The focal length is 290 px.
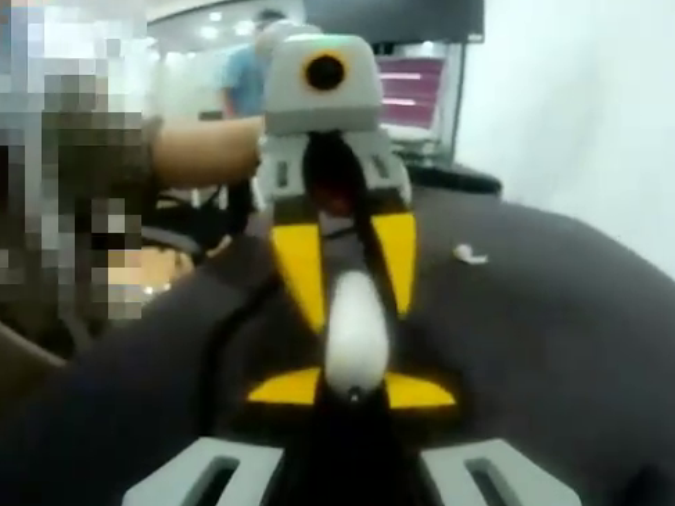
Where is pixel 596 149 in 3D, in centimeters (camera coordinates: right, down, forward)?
(69.6, -27.3, 52.3)

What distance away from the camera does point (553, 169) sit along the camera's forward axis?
0.775 metres

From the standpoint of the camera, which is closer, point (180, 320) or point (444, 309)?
point (180, 320)

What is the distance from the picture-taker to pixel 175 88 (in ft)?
8.532

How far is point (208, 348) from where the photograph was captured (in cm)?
13.2

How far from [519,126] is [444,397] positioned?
1377 mm

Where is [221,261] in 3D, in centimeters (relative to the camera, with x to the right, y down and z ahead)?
(-9.3, 0.7, 22.3)

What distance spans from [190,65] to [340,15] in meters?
2.798

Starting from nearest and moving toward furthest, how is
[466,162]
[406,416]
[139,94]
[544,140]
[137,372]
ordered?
[406,416] < [137,372] < [544,140] < [466,162] < [139,94]

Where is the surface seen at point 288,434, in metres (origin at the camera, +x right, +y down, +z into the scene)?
(-0.014, 0.052, 0.071)

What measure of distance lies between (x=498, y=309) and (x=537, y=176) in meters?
1.023

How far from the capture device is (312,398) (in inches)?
3.37

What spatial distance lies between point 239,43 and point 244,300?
338.5 cm

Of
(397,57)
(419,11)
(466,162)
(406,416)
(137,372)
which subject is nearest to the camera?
(406,416)

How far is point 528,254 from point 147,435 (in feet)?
1.244

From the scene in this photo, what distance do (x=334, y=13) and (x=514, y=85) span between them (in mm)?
902

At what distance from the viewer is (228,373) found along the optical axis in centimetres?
11.9

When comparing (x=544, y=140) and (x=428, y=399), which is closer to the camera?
(x=428, y=399)

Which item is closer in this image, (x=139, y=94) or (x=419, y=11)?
(x=419, y=11)

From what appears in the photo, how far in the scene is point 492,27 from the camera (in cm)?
117.1

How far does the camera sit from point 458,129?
216.2 centimetres

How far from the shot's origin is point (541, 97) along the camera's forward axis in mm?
807

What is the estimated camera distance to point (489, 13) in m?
1.168
